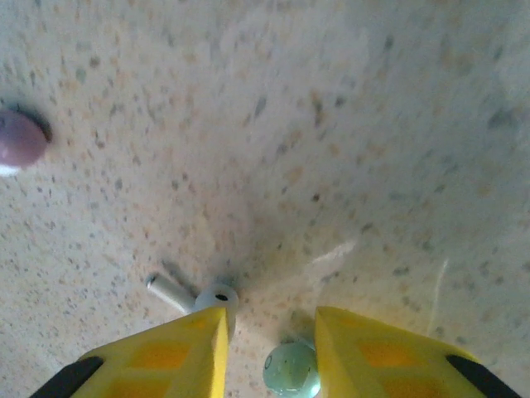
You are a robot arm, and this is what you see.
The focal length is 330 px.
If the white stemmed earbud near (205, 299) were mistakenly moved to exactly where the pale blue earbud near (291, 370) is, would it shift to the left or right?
Right
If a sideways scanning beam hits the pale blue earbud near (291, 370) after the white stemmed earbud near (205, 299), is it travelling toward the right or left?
Right
